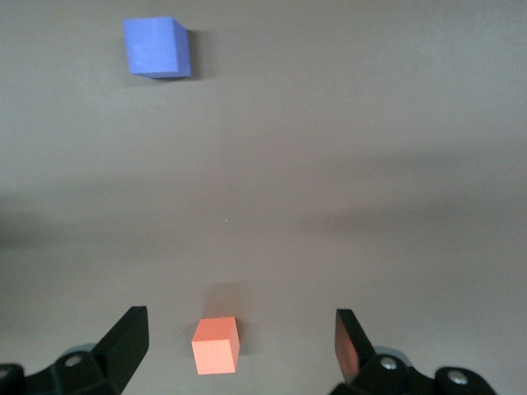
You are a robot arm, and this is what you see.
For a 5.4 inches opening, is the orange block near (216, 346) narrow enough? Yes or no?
Yes
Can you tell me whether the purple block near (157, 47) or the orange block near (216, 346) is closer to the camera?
purple block
